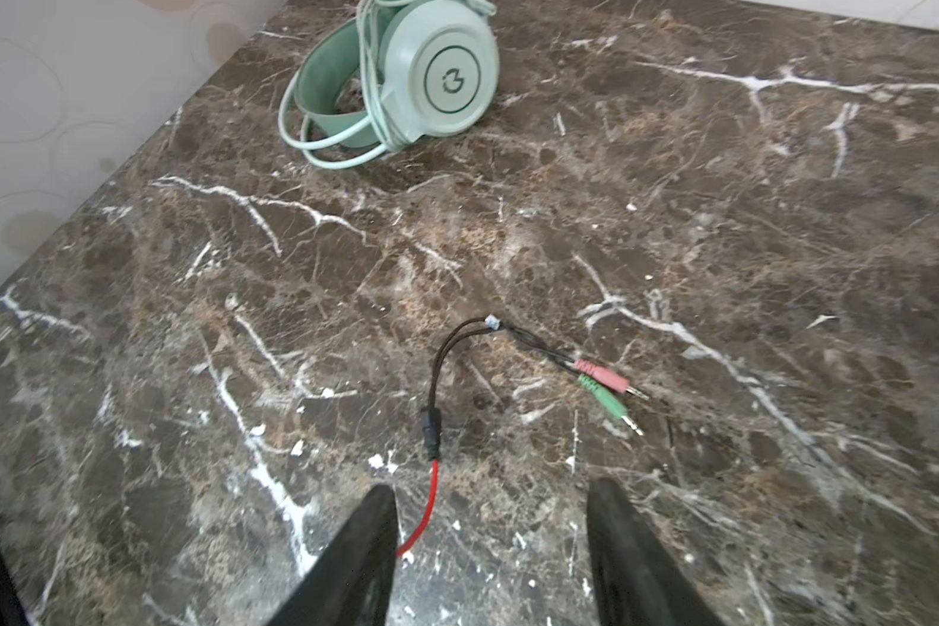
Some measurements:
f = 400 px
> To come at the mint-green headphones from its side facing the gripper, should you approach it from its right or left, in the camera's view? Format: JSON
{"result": "right"}
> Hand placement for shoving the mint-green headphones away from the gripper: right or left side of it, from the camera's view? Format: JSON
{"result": "right"}
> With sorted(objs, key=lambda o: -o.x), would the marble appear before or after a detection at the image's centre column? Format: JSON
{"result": "before"}
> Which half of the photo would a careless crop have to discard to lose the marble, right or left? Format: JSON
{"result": "right"}
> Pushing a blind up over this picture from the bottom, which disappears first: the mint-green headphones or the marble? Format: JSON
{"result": "the marble"}
